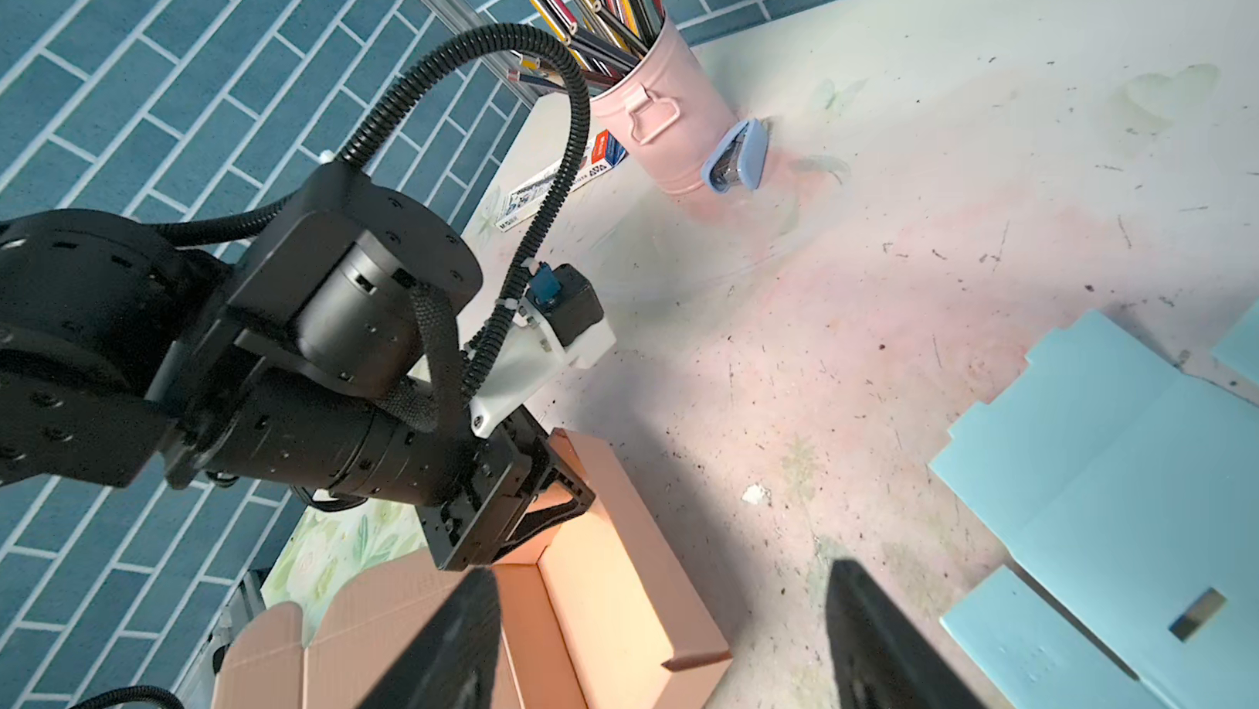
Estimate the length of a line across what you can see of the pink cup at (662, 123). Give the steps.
True span ~ 8.5 cm
Opposite edges: (630, 155), (708, 79)
Apparent span = sqrt((708 - 630)**2 + (155 - 79)**2) = 109 px
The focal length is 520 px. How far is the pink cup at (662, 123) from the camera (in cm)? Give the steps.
Distance from the camera = focal length * true span / apparent span = 520 * 8.5 / 109 = 40.6 cm
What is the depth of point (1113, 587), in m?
0.187
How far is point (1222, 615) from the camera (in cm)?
17.0
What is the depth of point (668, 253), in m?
0.446
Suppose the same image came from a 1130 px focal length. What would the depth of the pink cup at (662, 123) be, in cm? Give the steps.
Distance from the camera = focal length * true span / apparent span = 1130 * 8.5 / 109 = 88.1 cm
